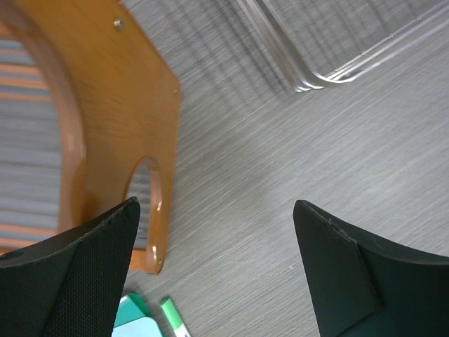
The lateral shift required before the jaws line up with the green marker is 2.2 in left.
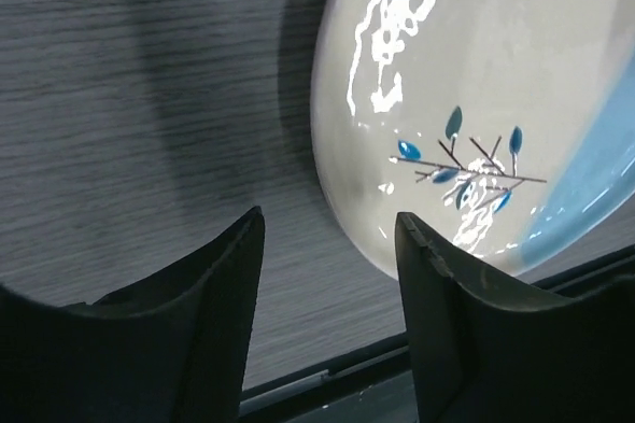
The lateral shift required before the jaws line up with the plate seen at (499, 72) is 2.6 in right.
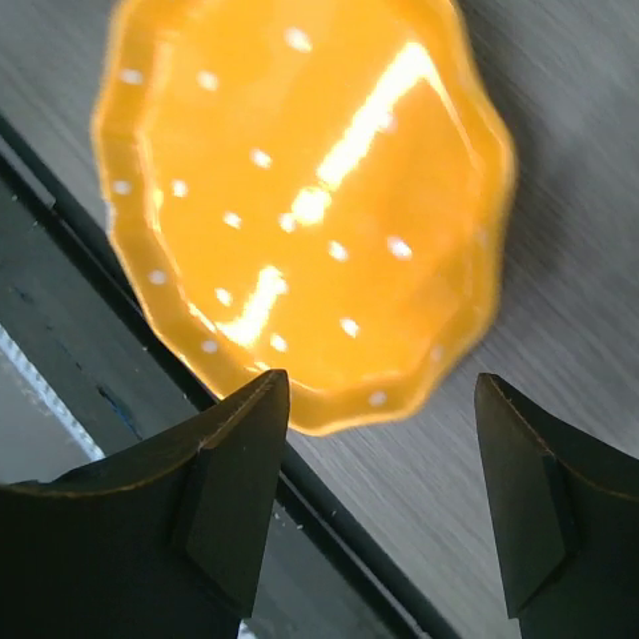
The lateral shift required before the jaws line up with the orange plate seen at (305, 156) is 1.2 in left.
